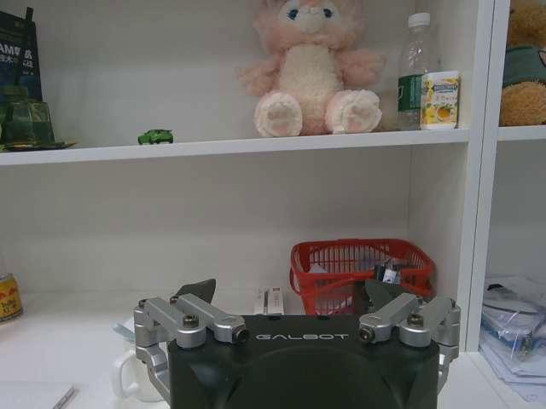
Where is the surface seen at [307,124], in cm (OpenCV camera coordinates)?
(5.5, -13.9, 55.3)

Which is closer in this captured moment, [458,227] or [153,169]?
[458,227]

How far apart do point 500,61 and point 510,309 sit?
15.00 inches

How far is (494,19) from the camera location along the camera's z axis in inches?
16.71

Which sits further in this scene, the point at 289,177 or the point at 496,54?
the point at 289,177

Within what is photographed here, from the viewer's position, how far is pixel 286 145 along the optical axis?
47.7 centimetres

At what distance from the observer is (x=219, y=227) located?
761mm

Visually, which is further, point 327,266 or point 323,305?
point 327,266

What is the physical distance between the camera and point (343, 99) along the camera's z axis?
1.597 feet

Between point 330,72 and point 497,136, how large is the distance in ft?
0.874

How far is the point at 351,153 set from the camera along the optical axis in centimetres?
70.7

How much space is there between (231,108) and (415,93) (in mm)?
357

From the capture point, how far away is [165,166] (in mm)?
739

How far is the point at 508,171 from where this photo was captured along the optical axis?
27.22 inches

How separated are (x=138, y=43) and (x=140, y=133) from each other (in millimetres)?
183

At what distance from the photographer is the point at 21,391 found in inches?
18.88

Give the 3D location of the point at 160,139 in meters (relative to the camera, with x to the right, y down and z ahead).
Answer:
(-0.188, -0.116, 0.554)
